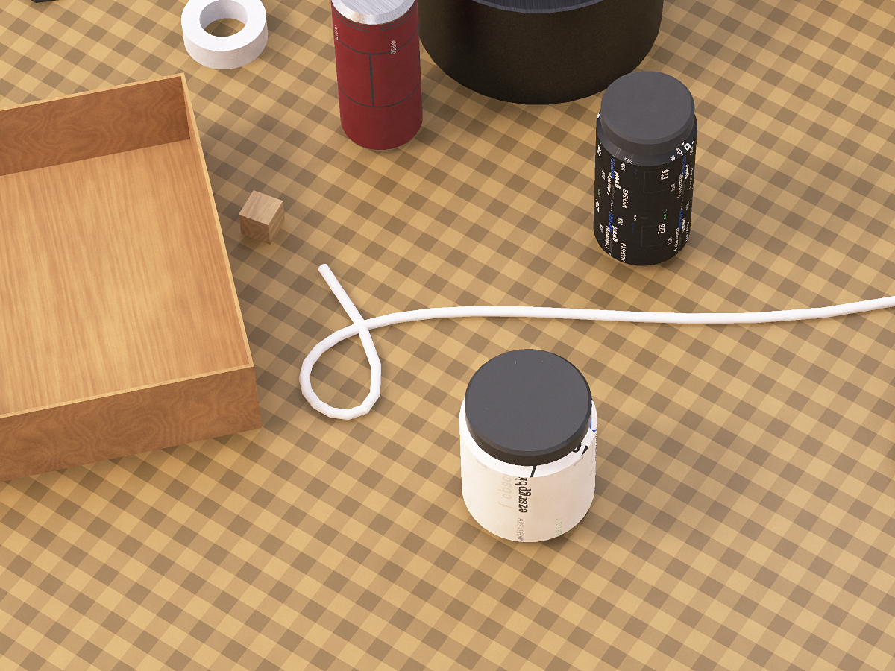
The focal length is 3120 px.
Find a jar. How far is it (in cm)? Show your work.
Position in the image: (528, 445)
Endpoints: (528, 349), (528, 541)
Span in the image = 541 - 349 = 192 px
Physical span ~ 11.7 cm
Depth = focal length * physical span / span in the image = 3120 * 11.7 / 192 = 190.1 cm
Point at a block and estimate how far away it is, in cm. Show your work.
Position in the image: (262, 217)
Endpoints: (253, 238), (269, 196)
Span in the image = sqrt((269 - 253)**2 + (238 - 196)**2) = 45 px
Physical span ~ 2.8 cm
Depth = focal length * physical span / span in the image = 3120 * 2.8 / 45 = 194.1 cm
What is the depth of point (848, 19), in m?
2.06
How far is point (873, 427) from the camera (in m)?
1.88
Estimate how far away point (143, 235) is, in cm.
196.7
